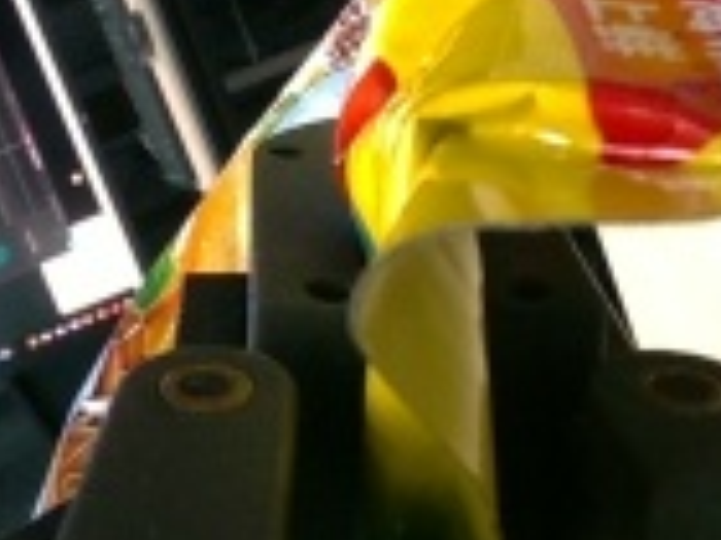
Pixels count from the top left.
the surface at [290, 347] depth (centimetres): 9
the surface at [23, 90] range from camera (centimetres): 173
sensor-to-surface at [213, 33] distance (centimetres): 177
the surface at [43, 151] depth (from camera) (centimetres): 175
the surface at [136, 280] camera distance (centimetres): 180
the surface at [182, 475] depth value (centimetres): 7
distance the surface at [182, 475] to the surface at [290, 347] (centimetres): 2
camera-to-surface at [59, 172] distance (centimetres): 176
